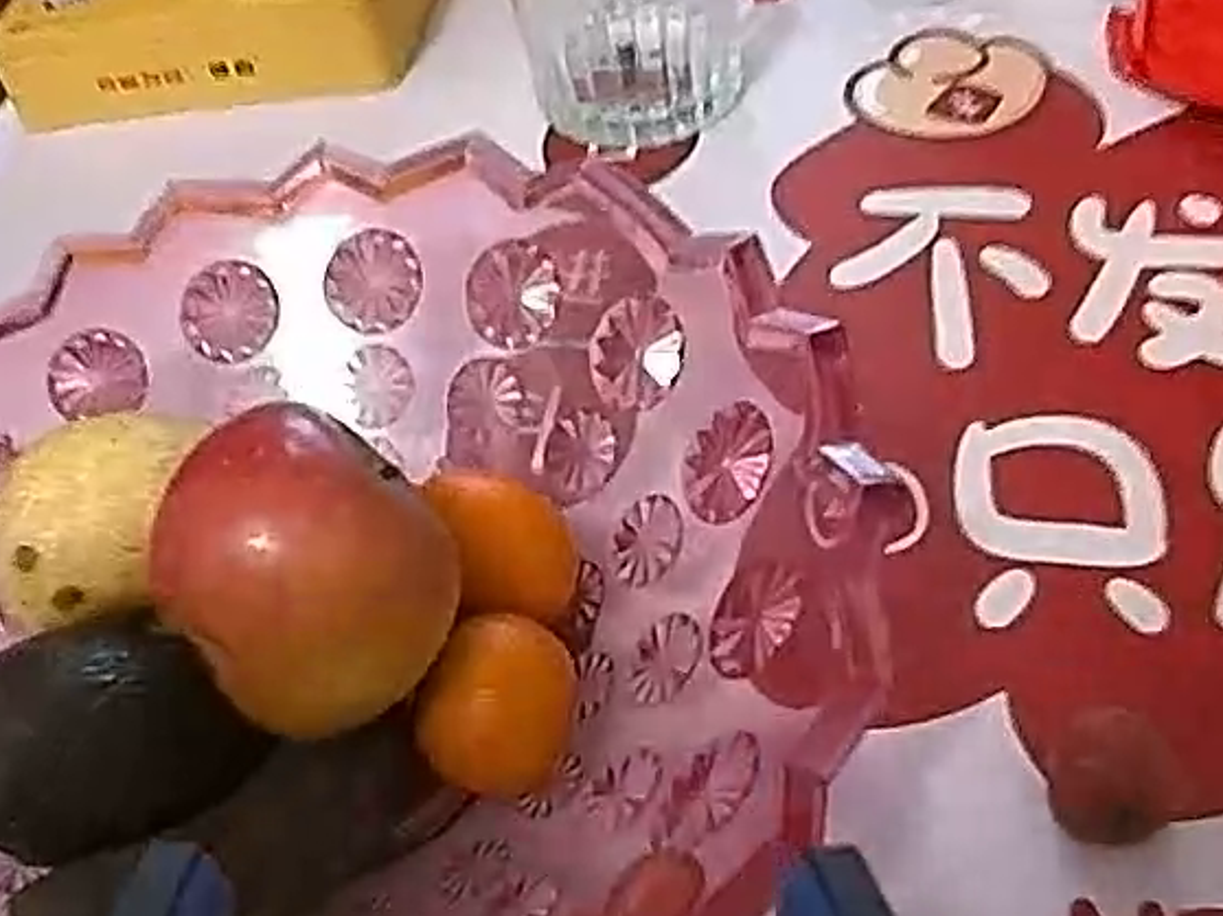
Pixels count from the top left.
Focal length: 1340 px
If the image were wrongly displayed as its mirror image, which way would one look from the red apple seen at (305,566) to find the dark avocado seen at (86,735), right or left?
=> Right.
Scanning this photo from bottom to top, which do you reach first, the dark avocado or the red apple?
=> The dark avocado.
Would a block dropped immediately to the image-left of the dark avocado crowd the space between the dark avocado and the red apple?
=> No.
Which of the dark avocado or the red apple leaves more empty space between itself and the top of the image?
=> The dark avocado.
